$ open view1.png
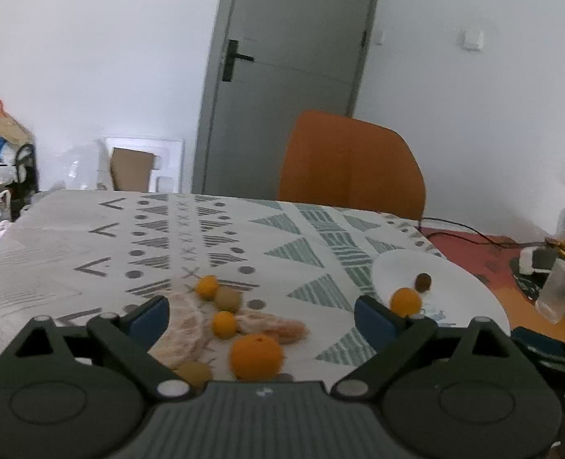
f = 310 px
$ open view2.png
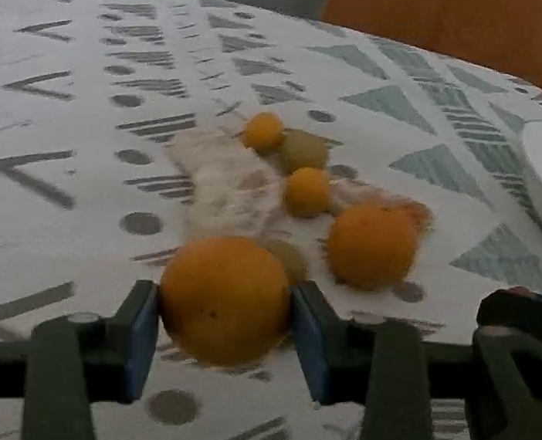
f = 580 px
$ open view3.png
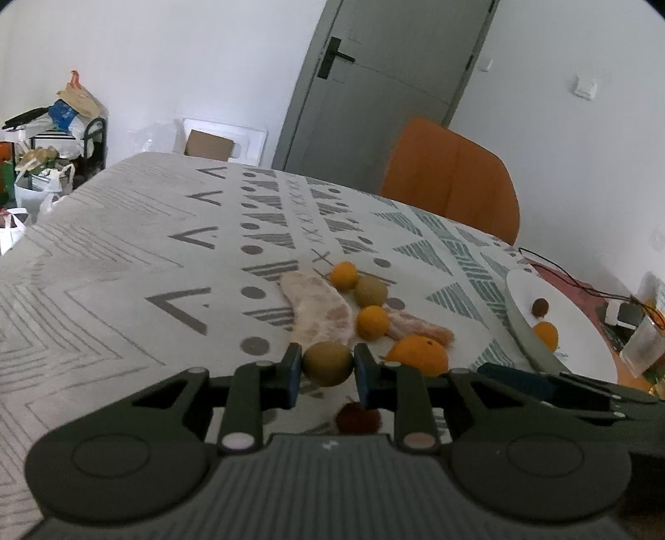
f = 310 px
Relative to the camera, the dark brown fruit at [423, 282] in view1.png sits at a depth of 38.0 cm.
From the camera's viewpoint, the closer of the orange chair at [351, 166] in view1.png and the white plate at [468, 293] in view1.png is the white plate.
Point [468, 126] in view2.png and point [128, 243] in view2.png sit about 32.1 cm from each other.
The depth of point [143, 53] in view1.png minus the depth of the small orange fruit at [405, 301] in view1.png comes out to 97.4 cm.
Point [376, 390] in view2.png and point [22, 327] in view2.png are 15.0 cm apart.
